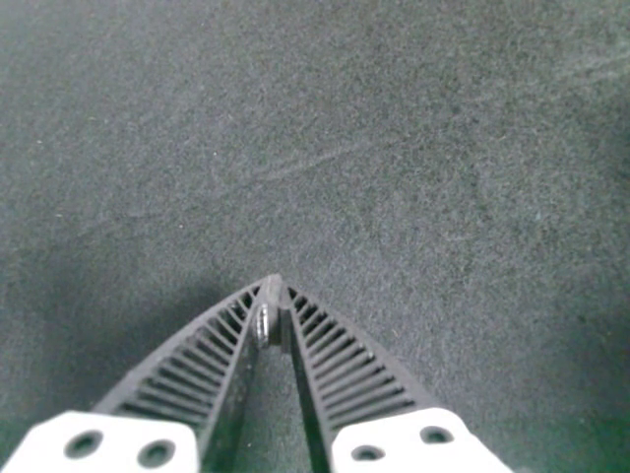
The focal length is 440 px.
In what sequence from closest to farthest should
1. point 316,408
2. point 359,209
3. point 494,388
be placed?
1. point 316,408
2. point 494,388
3. point 359,209

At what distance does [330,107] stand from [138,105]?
0.288ft

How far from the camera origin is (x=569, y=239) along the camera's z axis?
0.15 m

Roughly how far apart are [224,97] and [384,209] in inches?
3.46

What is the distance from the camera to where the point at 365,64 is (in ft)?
0.62

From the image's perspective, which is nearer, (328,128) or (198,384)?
(198,384)

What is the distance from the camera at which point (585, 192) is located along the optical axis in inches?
6.12

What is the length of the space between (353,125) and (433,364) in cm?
9.6

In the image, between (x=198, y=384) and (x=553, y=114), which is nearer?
(x=198, y=384)

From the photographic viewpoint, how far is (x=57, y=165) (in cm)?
19.7

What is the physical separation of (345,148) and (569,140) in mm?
82

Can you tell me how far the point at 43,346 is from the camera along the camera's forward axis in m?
0.17

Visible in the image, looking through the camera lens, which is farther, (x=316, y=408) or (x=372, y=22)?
(x=372, y=22)

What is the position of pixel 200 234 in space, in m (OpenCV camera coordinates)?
(-0.045, -0.001, 0.174)

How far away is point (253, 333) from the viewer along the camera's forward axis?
0.12 meters

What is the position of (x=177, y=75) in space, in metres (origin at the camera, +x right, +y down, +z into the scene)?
(-0.063, -0.073, 0.204)

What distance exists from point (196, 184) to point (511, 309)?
12.7cm

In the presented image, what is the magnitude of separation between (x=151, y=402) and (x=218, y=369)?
0.052ft

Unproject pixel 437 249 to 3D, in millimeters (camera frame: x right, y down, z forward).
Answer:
(43, 5, 157)

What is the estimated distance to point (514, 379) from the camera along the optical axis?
5.47 inches

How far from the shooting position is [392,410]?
8.7 centimetres

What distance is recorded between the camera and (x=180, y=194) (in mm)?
182

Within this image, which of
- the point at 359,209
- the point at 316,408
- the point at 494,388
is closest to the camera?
the point at 316,408
